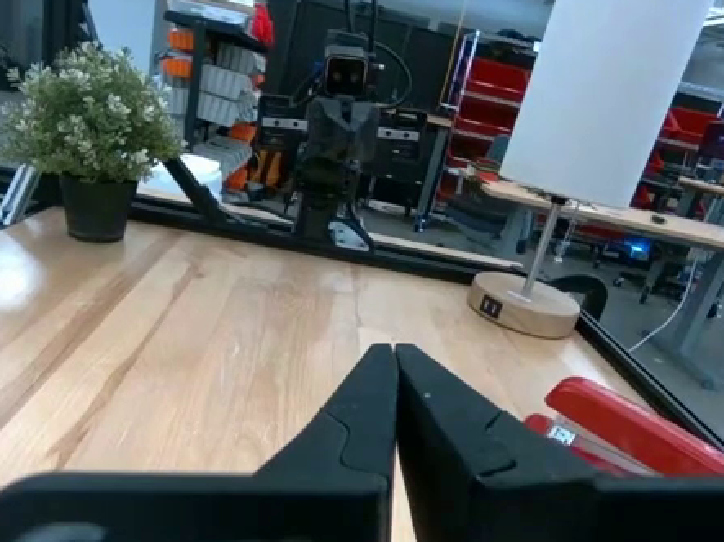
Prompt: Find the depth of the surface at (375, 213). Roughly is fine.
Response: It's 3939 mm away.

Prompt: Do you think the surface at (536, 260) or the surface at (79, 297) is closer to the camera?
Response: The surface at (79, 297) is nearer the lens.

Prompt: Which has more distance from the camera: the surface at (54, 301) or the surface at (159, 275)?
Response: The surface at (159, 275), by depth.

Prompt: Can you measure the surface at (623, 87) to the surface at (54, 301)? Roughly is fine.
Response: It comes to 606 mm.

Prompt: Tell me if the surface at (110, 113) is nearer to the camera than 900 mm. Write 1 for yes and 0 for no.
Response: 1

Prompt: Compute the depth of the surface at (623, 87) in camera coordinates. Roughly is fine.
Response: I'd say 569 mm.

